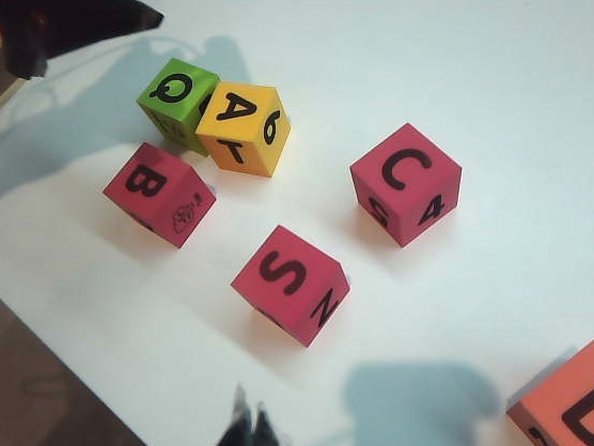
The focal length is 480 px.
Which is further into the scene, the point at column 20, row 340 or the block at column 244, row 128?

My answer is the point at column 20, row 340.

Which is further into the scene, the point at column 84, row 114 or the point at column 196, row 362?

My answer is the point at column 84, row 114.

Which is further into the scene, the point at column 59, row 221 or the point at column 134, row 350?

My answer is the point at column 59, row 221.

Which is further into the scene, the table at column 505, row 75 or the point at column 438, row 202?

My answer is the table at column 505, row 75.

How much distance separates the camera from the point at column 22, row 282?

40.7 centimeters.

